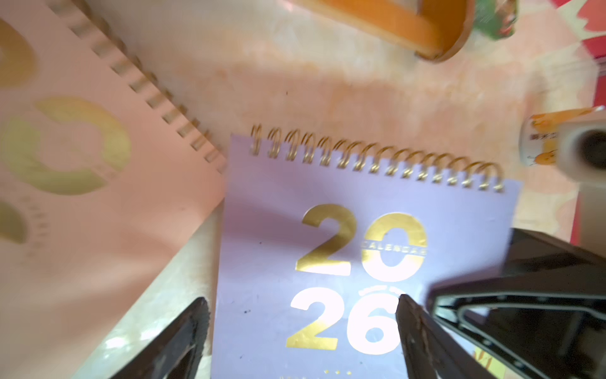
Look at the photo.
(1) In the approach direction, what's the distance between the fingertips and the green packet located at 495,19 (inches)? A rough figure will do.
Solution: 8 inches
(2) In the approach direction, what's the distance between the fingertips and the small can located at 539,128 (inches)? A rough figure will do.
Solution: 9 inches
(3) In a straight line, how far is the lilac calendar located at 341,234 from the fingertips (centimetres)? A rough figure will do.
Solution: 4 centimetres
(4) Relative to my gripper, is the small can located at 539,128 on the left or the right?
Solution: right
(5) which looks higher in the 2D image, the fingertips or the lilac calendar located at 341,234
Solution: the lilac calendar located at 341,234
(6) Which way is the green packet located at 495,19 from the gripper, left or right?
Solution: right
